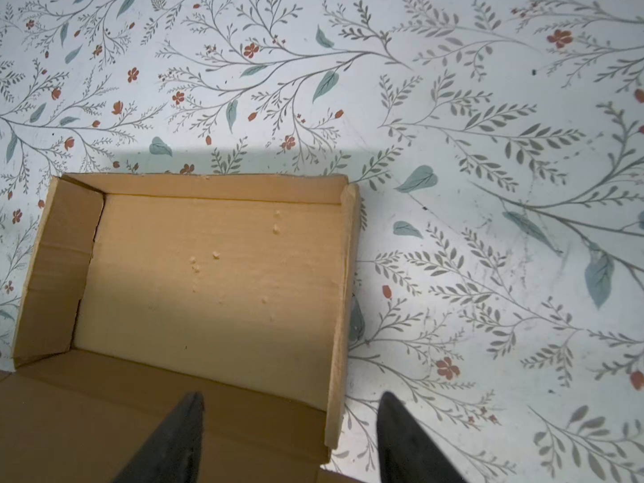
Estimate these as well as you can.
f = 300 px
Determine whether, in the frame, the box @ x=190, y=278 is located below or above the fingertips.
Above.

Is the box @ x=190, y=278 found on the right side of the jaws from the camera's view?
No.

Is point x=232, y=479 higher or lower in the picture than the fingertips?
Lower.

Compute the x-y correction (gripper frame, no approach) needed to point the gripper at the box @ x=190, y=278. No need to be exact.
Left: 9cm, down: 7cm.

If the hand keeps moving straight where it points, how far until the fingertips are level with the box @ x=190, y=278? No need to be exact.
18cm.

